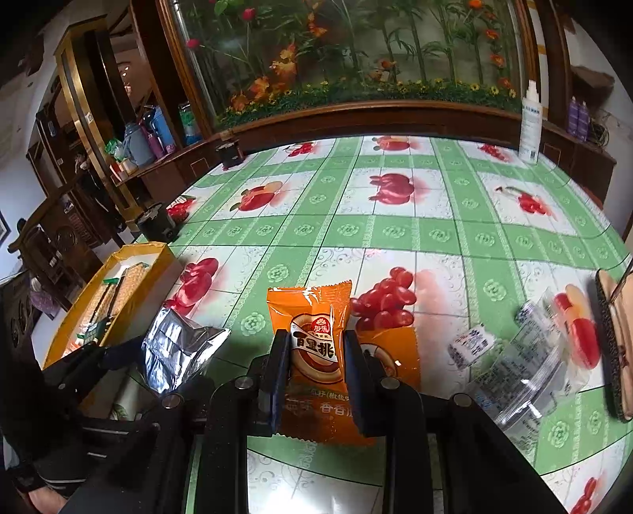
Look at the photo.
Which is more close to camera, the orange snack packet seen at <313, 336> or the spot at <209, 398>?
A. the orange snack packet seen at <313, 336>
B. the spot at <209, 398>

B

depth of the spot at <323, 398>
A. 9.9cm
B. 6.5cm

A

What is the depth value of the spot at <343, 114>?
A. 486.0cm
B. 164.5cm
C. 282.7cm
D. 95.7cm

D

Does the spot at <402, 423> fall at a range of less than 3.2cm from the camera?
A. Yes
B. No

B

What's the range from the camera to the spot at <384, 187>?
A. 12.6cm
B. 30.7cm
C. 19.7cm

B

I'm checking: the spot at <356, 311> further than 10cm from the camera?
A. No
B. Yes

B

